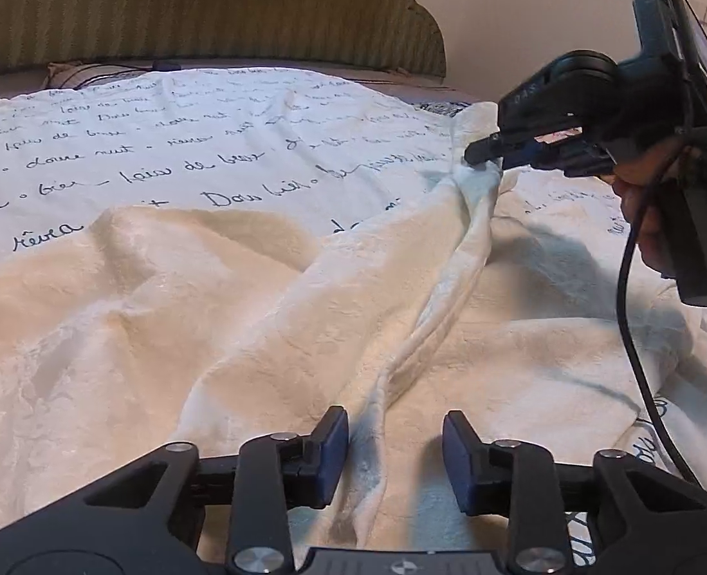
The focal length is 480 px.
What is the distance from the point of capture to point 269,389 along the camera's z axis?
0.144 m

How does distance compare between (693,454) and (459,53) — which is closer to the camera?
(693,454)

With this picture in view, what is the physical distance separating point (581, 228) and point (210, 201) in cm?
29.4

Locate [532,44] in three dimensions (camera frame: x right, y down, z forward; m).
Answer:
(0.787, -1.119, 1.881)

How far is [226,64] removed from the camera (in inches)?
56.31

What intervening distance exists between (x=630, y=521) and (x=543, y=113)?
25.1 centimetres

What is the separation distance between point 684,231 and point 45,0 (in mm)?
1489

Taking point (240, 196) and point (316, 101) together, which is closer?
point (240, 196)

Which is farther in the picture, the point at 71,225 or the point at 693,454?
the point at 71,225

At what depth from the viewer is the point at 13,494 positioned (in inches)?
3.67

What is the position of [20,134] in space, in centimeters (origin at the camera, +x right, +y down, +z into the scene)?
(-31.3, -14.4, 35.2)

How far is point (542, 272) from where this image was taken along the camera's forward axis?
26.4cm

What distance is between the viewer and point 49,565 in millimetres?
51

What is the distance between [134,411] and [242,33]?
1622 mm

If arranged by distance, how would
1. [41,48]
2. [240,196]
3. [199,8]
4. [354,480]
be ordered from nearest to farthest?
[354,480]
[240,196]
[41,48]
[199,8]

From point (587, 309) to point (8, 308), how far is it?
27.0 cm

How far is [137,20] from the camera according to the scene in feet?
3.856

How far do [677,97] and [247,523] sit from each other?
0.256m

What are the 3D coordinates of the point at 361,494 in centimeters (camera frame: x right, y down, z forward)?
(0.1, 5.6, 12.3)

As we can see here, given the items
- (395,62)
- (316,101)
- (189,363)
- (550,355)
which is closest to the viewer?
(189,363)

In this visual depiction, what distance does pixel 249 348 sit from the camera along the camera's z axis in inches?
5.92

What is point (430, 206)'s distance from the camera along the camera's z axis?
0.813 feet

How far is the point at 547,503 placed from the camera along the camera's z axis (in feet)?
0.234
